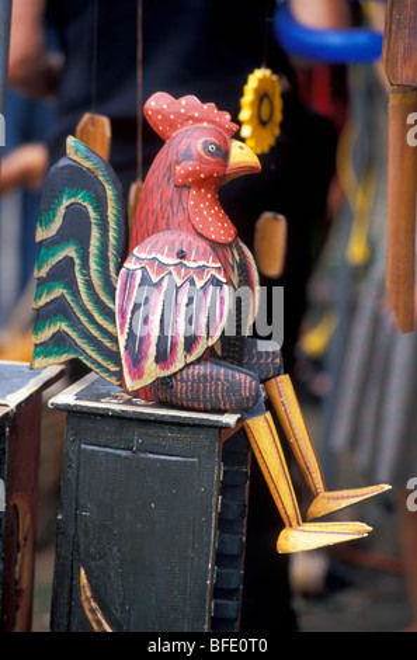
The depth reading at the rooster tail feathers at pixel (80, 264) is 107 cm.
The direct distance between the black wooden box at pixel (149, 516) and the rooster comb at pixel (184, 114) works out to 33 cm.
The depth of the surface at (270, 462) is 105 cm.
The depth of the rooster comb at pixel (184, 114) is 106 cm.
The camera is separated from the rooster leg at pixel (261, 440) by 105 cm.
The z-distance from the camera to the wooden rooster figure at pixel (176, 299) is 102 cm.
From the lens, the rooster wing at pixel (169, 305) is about 102 cm away.
